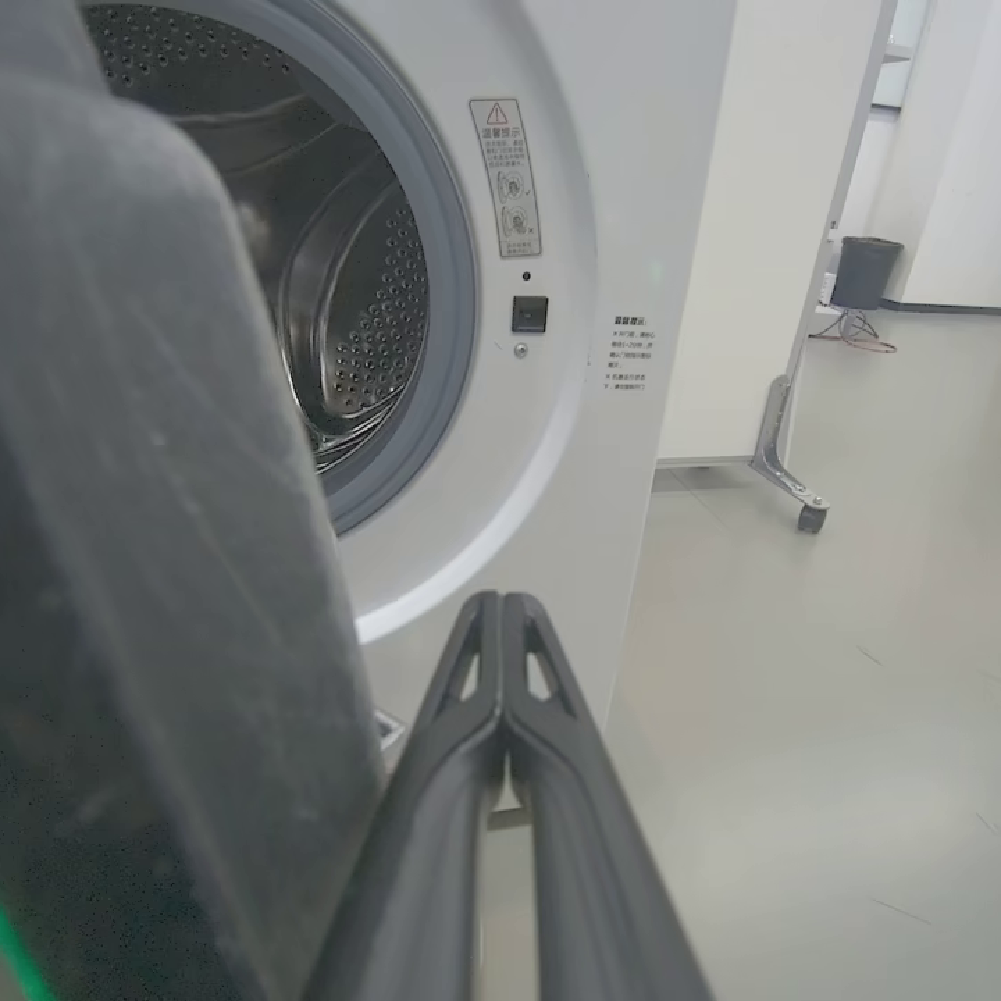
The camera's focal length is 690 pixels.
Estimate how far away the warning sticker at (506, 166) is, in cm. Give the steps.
Real span ≈ 8.5 cm
Edges: (493, 100), (526, 257)
Span in the image = √((526 - 493)² + (257 - 100)²) = 160 px
Depth = focal length · real span / span in the image = 690 · 8.5 / 160 = 36.7 cm
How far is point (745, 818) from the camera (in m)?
0.687
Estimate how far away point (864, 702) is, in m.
0.847
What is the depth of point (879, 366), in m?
2.226
